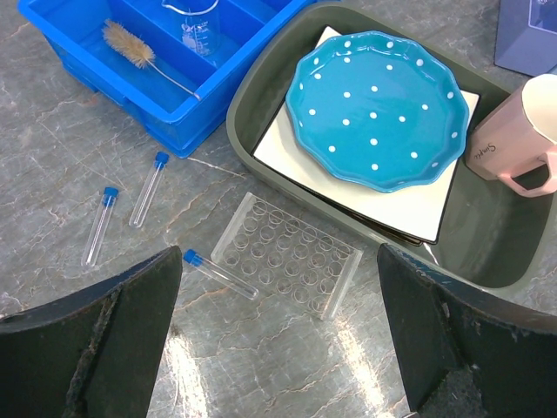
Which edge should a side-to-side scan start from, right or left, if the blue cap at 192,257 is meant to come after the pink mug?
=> right
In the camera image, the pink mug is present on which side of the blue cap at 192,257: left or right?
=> right
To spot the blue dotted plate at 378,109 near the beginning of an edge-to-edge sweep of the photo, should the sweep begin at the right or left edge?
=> right
